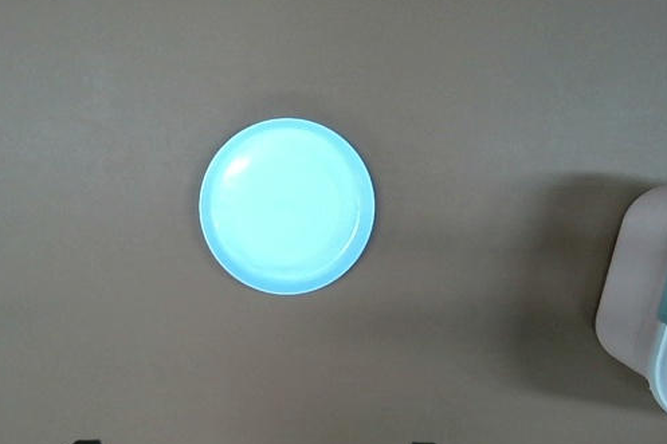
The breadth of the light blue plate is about 185 mm.
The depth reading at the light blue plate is 566 mm.
